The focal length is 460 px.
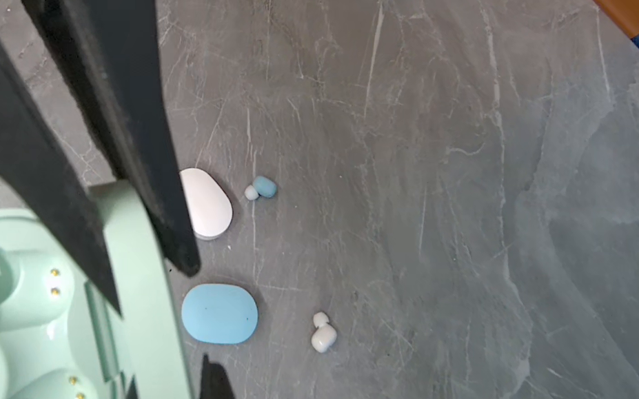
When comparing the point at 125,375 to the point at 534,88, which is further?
the point at 534,88

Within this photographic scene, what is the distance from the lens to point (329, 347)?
16.28 inches

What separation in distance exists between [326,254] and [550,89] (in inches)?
11.81

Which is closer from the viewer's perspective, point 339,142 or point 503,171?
point 339,142

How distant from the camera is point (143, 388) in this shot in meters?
0.073

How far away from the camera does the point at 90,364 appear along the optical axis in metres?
0.094

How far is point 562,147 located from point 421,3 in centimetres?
19.0

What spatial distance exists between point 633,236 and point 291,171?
1.044 feet

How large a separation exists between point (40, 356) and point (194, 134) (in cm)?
34.4

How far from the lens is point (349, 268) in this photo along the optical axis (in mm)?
436

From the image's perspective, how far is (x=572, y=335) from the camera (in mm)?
487

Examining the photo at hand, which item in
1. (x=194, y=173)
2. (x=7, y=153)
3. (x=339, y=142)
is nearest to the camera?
(x=7, y=153)

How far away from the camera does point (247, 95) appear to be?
444 mm

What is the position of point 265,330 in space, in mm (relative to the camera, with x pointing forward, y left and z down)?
(399, 48, 98)

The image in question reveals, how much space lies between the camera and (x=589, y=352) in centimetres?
48.9

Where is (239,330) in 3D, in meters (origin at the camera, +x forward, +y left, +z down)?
(0.367, 0.064, 0.092)

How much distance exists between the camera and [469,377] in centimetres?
44.7

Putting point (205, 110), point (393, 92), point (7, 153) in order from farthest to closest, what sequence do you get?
1. point (393, 92)
2. point (205, 110)
3. point (7, 153)

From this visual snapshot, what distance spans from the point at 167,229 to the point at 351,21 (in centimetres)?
46.5

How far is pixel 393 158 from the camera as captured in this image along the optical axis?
47.7cm

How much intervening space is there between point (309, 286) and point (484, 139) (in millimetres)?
227

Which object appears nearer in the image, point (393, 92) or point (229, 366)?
point (229, 366)

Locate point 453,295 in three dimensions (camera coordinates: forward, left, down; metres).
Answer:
(0.461, -0.104, 0.072)
